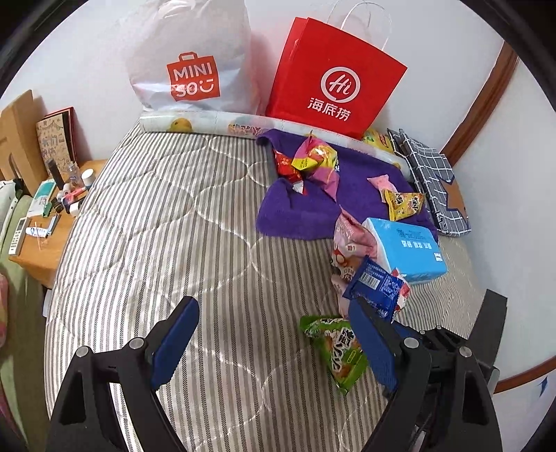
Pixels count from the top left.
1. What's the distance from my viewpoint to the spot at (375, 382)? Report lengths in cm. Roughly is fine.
It's roughly 19 centimetres from the lens.
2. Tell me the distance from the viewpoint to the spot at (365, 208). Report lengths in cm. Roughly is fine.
I'd estimate 35 centimetres.
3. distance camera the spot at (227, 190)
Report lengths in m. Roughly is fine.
Close to 0.29 metres.
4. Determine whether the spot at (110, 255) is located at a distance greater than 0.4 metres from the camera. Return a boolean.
False
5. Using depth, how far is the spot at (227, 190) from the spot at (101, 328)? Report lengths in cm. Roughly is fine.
Approximately 24 centimetres.
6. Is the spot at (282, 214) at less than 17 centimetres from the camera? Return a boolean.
False
